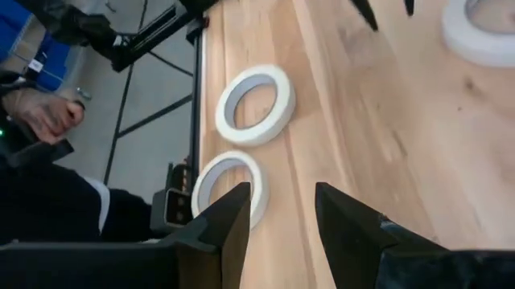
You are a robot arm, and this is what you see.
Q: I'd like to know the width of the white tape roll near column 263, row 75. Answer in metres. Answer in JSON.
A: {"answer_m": 0.110}
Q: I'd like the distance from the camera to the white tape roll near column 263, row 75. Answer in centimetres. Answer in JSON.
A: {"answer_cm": 34.5}
